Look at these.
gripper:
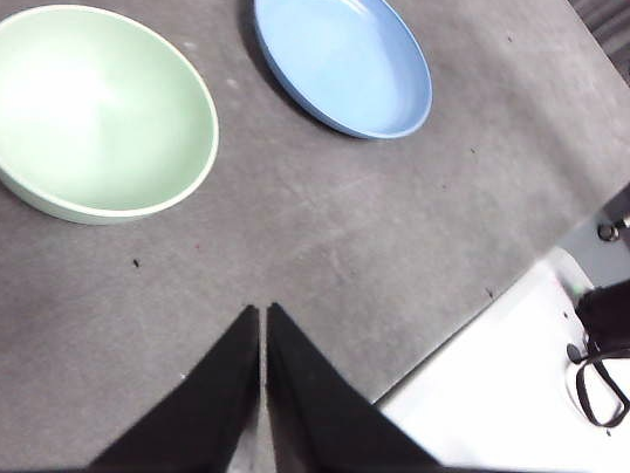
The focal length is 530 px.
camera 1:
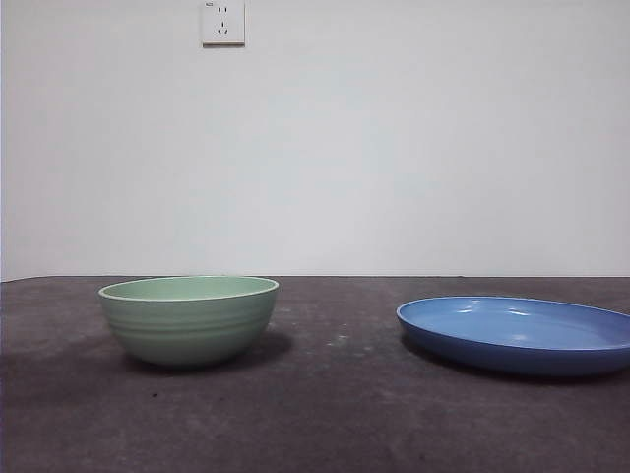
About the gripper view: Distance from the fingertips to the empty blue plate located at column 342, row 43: 17 inches.
